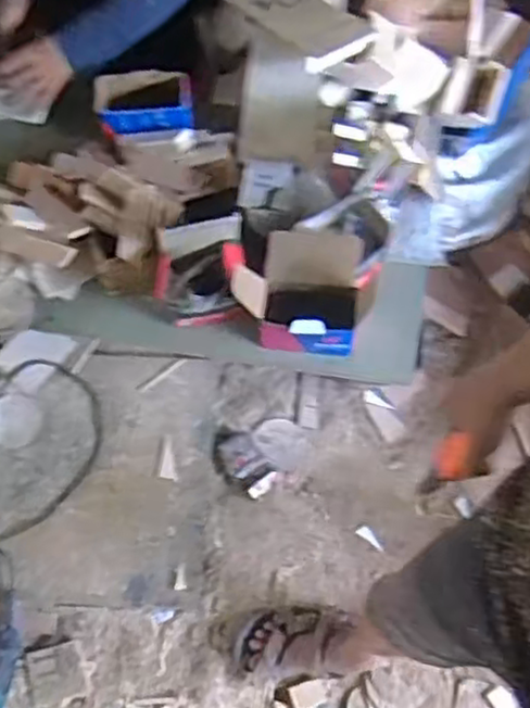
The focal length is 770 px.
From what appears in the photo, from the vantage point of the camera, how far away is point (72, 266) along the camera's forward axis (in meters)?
1.208

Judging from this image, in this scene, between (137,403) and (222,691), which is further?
(137,403)

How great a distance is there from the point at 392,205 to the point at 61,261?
526 millimetres

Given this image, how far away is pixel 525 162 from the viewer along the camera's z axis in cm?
154.2

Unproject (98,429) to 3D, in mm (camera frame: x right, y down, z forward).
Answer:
(-310, 142, 1432)

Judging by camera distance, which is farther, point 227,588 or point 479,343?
point 479,343

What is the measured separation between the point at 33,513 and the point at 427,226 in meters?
0.855

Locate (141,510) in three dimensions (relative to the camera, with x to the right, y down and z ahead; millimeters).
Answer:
(-224, 286, 1390)

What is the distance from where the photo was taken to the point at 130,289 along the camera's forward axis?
4.013 feet

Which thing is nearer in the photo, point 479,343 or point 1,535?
point 1,535

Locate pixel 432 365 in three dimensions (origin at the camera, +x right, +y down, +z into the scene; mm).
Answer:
(331, 24, 1509)

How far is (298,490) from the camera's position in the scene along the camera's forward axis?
4.615 feet

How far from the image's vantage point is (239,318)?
46.21 inches

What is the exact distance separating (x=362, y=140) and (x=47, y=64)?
0.551 m

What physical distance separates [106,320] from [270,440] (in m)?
0.389

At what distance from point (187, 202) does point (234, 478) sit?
1.634 feet

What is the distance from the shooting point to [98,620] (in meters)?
1.317

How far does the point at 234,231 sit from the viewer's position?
1.117 meters

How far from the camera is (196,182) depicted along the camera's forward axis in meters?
1.226

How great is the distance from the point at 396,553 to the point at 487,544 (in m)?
0.879

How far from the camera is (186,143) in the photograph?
4.233ft
